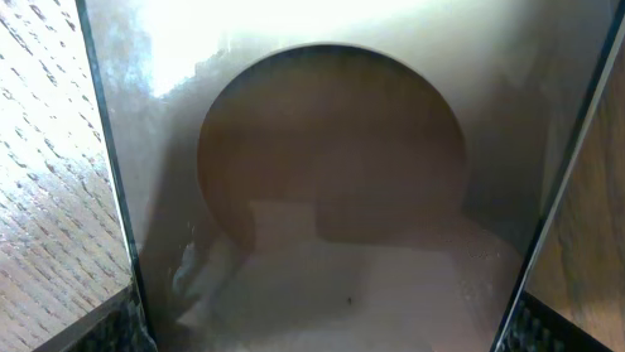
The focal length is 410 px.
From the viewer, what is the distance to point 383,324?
0.098m

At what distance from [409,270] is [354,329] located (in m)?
0.022

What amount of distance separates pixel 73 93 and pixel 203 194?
0.096 ft

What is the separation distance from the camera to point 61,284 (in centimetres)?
9.9

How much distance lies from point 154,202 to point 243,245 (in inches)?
0.78

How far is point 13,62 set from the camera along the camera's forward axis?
0.073m

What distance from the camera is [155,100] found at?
0.074m

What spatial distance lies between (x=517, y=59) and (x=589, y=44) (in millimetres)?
12

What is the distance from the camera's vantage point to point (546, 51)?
0.064 meters

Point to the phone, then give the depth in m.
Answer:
[331, 191], 0.080 m

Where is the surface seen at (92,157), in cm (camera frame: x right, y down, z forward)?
(-4.2, -0.4, 8.1)

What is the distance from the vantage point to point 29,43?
0.071 m

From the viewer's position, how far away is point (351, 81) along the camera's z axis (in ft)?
0.228

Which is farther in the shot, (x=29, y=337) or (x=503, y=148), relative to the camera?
(x=29, y=337)

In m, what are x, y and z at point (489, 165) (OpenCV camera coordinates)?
(0.033, -0.002, 0.076)

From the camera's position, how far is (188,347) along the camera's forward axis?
0.105 meters

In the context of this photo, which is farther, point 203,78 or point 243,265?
point 243,265

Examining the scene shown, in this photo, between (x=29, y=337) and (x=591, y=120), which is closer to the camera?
(x=591, y=120)
